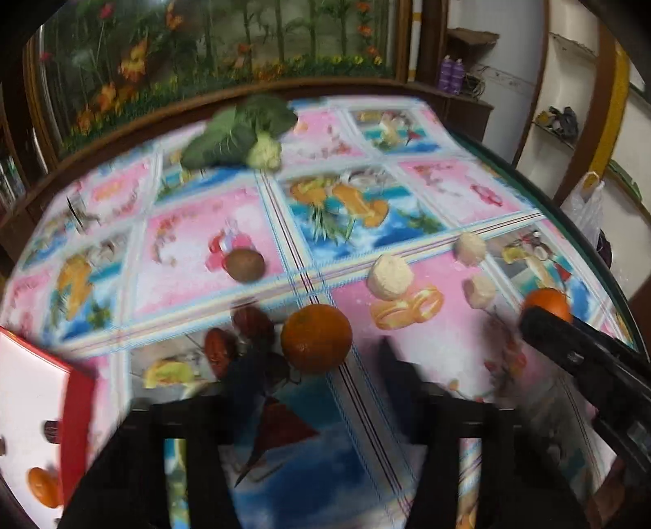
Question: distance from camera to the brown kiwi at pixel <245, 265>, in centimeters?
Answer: 15 centimeters

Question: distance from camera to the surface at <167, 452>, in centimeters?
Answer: 8 centimeters

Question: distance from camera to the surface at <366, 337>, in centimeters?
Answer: 13 centimeters

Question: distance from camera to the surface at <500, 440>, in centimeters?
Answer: 5 centimeters

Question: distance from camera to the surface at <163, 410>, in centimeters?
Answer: 6 centimeters

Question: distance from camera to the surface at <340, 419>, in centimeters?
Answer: 10 centimeters

